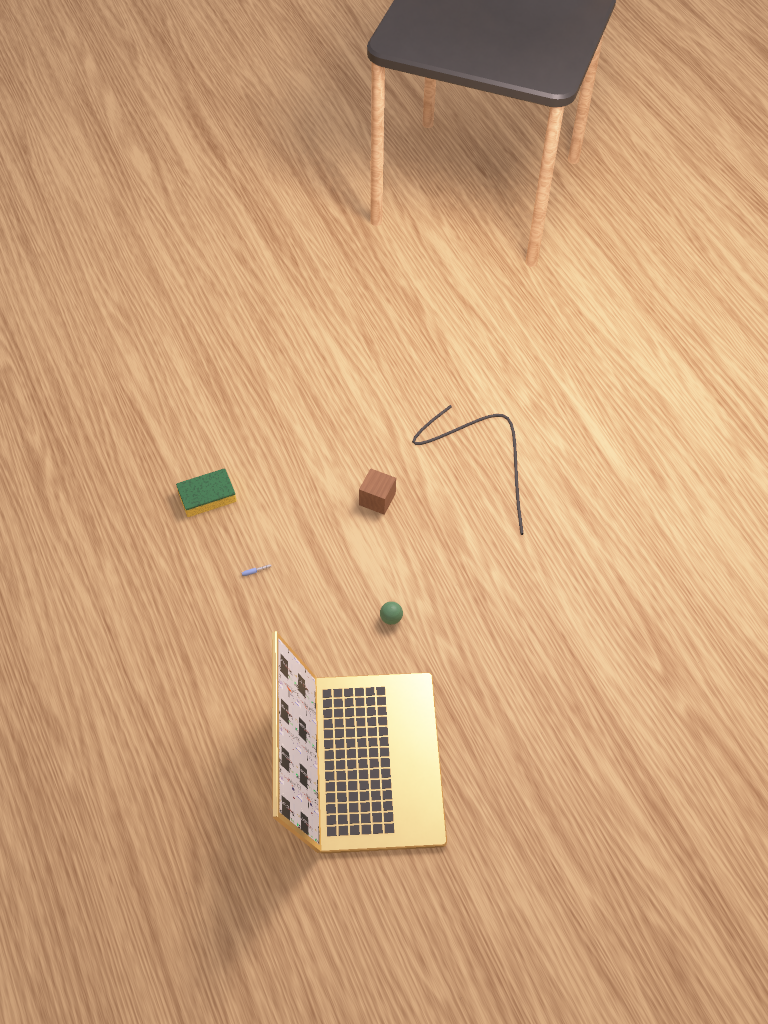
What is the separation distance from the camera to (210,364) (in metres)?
2.473

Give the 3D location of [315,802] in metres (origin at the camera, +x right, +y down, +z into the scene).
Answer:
(-0.113, 0.479, 1.907)

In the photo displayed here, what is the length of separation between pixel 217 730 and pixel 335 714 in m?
0.207

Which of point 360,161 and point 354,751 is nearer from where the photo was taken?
point 354,751

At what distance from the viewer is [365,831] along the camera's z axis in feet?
6.244

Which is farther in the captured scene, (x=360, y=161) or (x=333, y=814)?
(x=360, y=161)

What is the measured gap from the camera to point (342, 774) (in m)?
1.957

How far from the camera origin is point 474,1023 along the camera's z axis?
1.755m

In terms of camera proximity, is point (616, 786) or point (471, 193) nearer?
point (616, 786)

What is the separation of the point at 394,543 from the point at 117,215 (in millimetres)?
1114

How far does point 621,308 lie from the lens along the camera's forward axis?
2.581 metres

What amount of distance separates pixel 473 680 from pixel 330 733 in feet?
0.904

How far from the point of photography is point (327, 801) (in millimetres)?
1930

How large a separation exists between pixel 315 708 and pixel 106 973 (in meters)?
0.534

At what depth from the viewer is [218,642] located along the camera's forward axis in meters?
2.106

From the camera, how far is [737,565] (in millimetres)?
2213

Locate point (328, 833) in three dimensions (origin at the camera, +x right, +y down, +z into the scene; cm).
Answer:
(-9.1, 52.9, 190.0)
